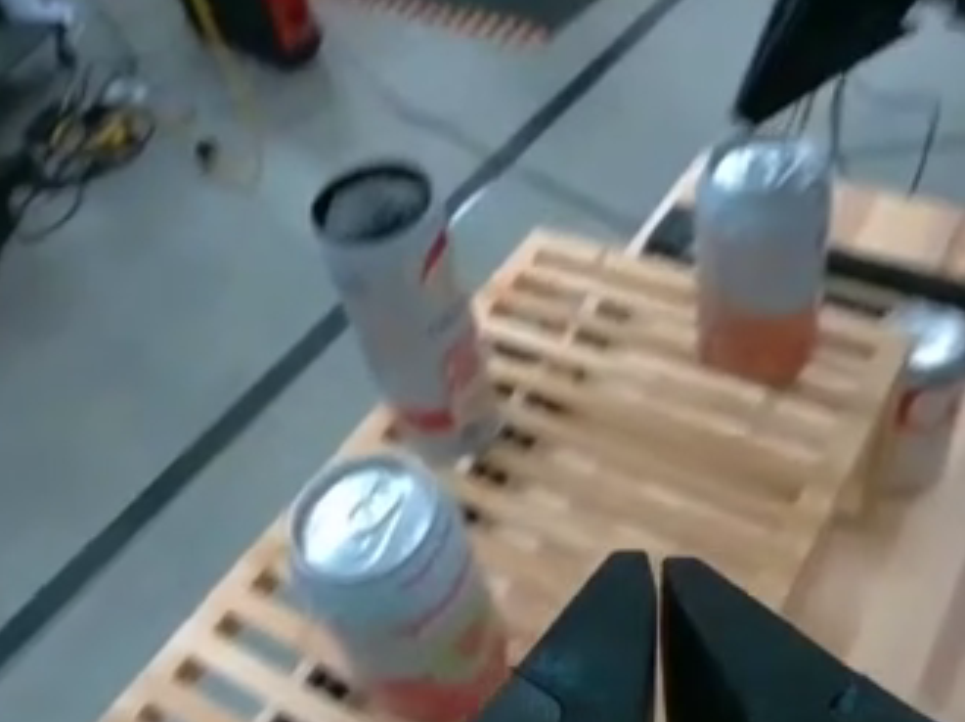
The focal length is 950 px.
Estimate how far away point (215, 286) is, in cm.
229.1
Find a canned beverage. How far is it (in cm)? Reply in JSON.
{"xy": [379, 224], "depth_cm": 40.1}
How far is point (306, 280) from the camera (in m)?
2.26
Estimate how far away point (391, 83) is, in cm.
281.8
